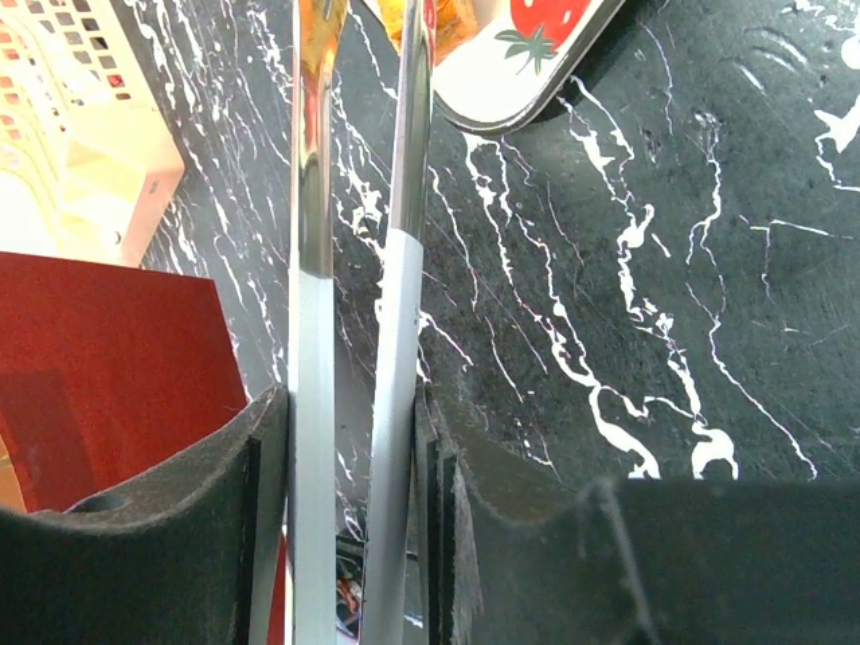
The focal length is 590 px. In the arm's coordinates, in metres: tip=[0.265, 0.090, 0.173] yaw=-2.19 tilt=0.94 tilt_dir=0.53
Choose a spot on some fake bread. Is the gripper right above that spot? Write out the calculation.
Fake bread: at (458, 26)
Going straight down, the gripper lands at: (664, 245)
Gap right in the picture: about -0.109 m
Gap up in the picture: about 0.075 m
Picture right, in the arm's axes = (cos(yaw), sin(yaw)) = (cos(-2.19), sin(-2.19)) = (-0.580, -0.814)
Picture up, in the arm's axes = (-sin(yaw), cos(yaw)) = (0.814, -0.580)
Move = gap right * picture right + gap up * picture up = -0.109 * (-0.580, -0.814) + 0.075 * (0.814, -0.580) = (0.124, 0.045) m
Target = tip + move = (0.265, 0.090) + (0.124, 0.045) = (0.389, 0.135) m
Distance to move = sqrt(0.124^2 + 0.045^2) = 0.132 m
Lined up (within 0.02 m)? 0.132 >= 0.02, so no
